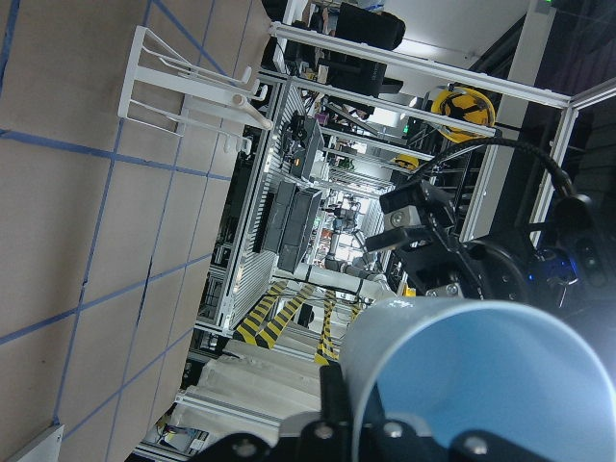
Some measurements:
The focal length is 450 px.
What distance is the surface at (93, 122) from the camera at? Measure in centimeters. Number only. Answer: 59.3
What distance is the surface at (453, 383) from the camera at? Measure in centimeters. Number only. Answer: 19.6
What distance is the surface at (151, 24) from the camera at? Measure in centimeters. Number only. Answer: 66.9
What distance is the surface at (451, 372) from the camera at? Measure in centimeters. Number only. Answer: 19.6
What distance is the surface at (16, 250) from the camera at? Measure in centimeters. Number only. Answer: 51.2
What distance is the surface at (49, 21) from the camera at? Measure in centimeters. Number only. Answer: 46.5
